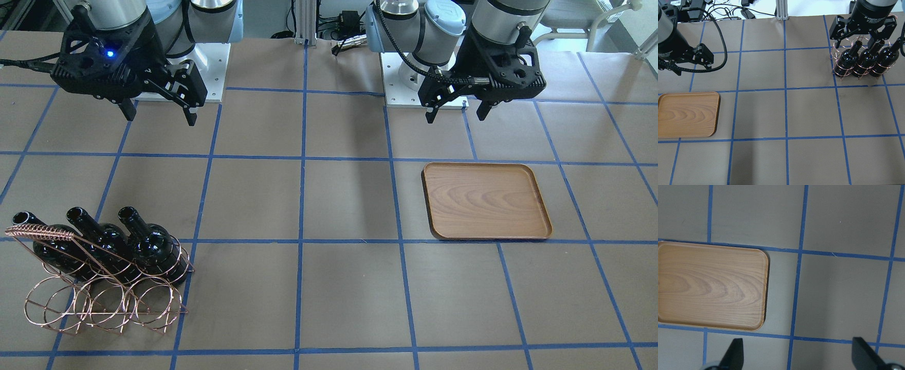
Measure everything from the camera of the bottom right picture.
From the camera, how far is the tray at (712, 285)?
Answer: 0.487 metres
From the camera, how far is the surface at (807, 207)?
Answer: 0.462 metres
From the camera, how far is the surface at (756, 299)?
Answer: 0.489 metres
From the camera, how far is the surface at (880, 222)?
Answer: 0.464 metres
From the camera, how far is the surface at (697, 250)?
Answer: 0.477 metres
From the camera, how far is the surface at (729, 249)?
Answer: 0.475 metres
